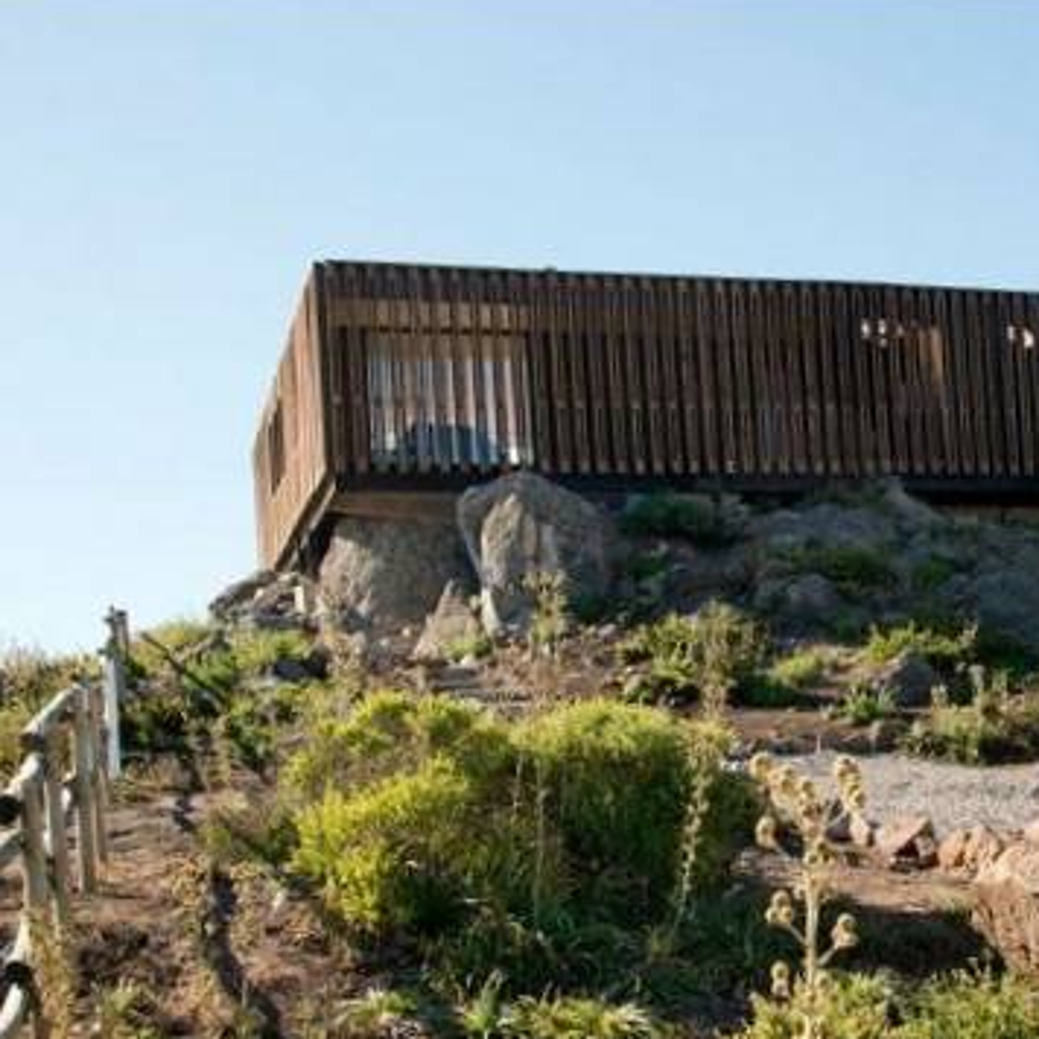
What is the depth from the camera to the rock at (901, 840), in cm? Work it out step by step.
Opposite edges: (874, 841), (938, 841)
Real size across the view ≈ 33.6 cm
Apparent size = 938 - 874 = 64 px
Focal length ≈ 1950 px
Distance = focal length × real size / apparent size = 1950 × 33.6 / 64 = 1023.8 cm
